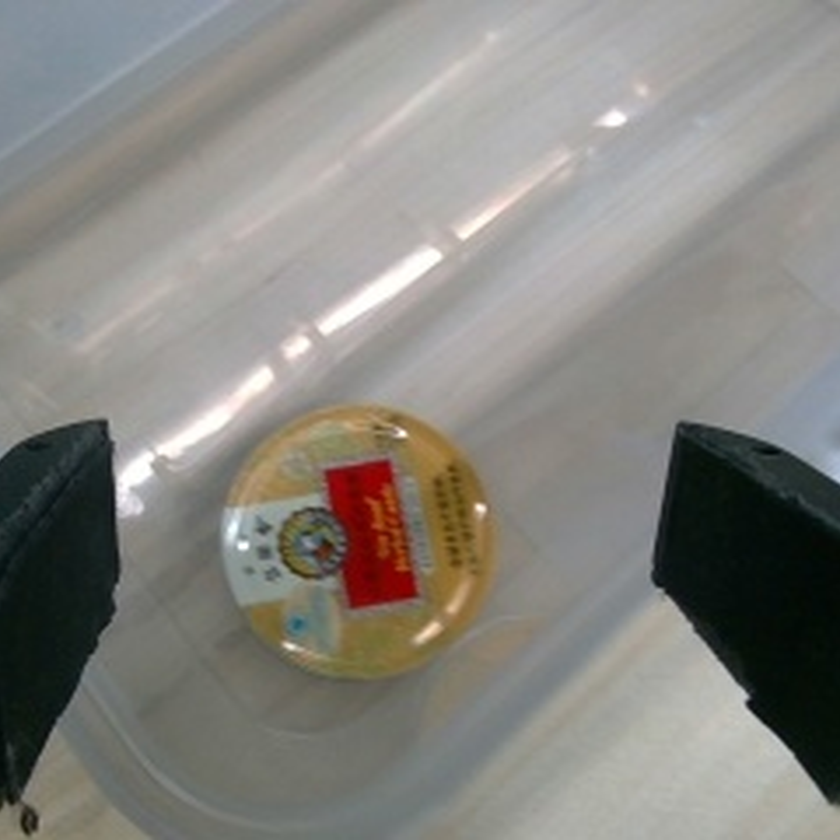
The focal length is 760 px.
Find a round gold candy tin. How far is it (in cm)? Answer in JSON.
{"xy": [362, 561], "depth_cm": 19.2}
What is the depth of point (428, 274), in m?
0.243
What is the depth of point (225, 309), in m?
0.241
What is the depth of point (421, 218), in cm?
24.8
